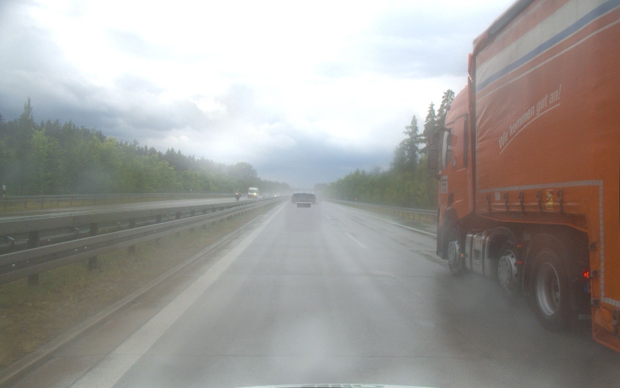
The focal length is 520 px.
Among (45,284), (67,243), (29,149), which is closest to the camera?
(45,284)

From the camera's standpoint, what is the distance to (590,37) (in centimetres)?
535

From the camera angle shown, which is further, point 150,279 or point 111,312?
point 150,279

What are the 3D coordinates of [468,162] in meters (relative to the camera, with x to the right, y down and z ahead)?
(2.66, -0.47, 9.03)

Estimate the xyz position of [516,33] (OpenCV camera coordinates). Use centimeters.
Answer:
(276, -206, 716)

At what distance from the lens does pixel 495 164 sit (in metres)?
7.84

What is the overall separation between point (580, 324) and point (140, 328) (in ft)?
15.7

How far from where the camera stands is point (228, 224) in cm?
2203

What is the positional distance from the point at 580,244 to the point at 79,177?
4465 cm

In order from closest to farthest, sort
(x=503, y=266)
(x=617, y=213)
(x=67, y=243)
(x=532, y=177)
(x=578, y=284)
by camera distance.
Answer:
(x=617, y=213) → (x=578, y=284) → (x=532, y=177) → (x=503, y=266) → (x=67, y=243)

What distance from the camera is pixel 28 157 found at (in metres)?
35.3

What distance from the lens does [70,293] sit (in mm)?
7236

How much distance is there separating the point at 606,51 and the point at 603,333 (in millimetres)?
2576

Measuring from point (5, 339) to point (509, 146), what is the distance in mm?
6495

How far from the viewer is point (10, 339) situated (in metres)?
5.12

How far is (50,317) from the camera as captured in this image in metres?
6.00

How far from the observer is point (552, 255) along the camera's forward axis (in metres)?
6.21

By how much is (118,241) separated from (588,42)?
25.8ft

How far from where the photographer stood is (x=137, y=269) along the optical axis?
924cm

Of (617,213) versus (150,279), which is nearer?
(617,213)

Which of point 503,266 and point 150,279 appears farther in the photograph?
point 150,279

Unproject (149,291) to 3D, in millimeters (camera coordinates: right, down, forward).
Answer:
(-2652, 1534, 8355)

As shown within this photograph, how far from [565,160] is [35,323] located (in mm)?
6140
